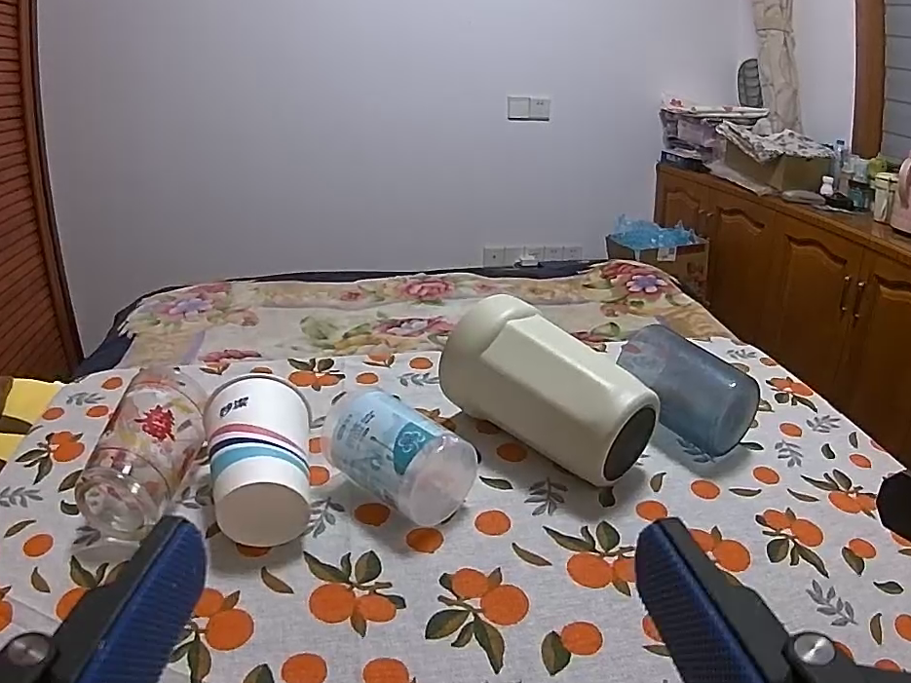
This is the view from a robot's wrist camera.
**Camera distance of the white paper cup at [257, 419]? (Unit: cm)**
32.4 cm

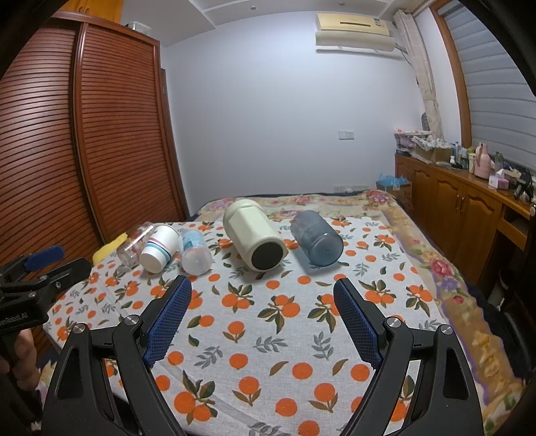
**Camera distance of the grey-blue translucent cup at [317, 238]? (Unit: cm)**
30.9 cm

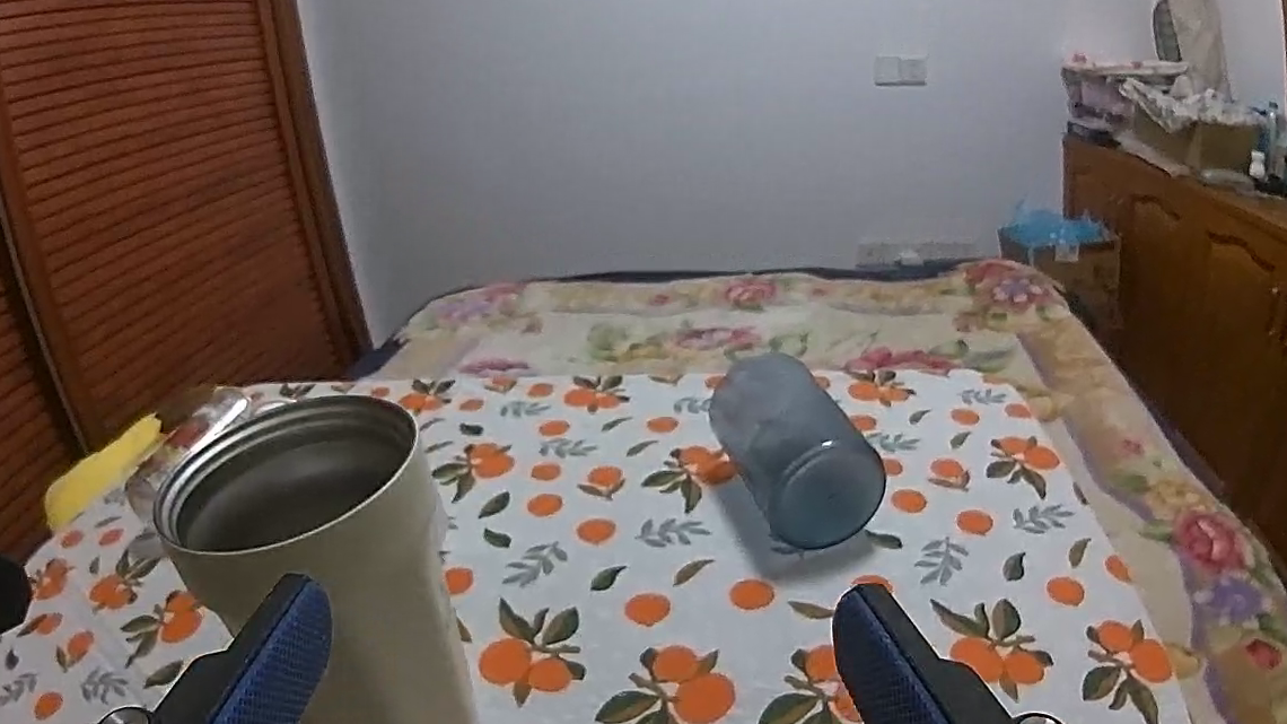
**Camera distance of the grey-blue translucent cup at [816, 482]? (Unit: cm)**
30.2 cm

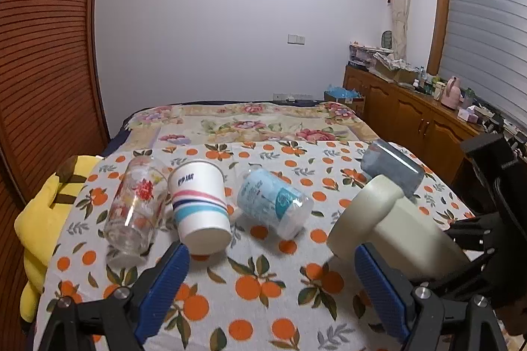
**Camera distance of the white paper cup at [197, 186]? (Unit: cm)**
22.1 cm

